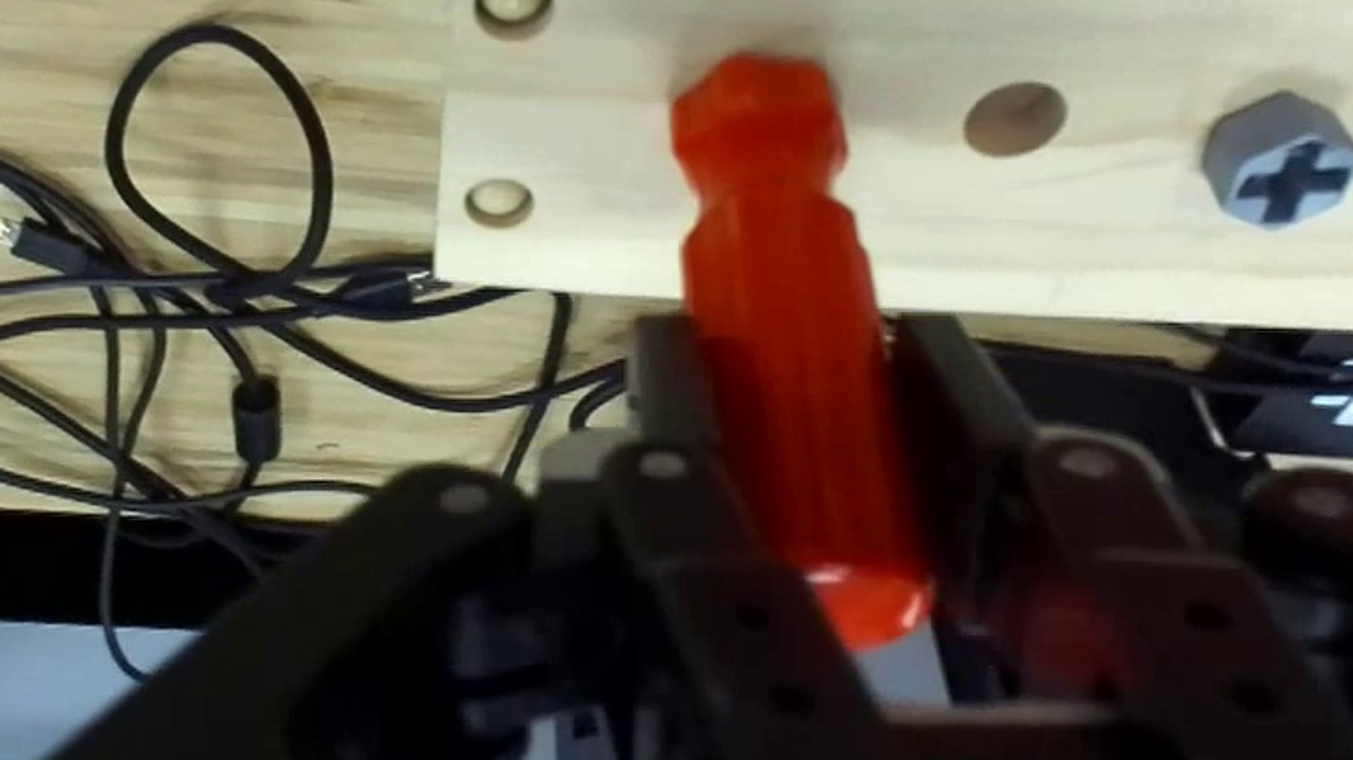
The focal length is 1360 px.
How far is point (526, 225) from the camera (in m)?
0.216
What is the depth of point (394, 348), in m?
0.422
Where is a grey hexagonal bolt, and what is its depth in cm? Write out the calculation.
Pixel: (1281, 157)
Edge pixels: (1254, 102), (1308, 218)
Apparent span = √((1308 - 1254)² + (218 - 102)²) = 128 px
Physical span ≈ 2.0 cm
Depth = focal length · physical span / apparent span = 1360 · 2.0 / 128 = 21.2 cm
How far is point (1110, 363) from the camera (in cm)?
41.9
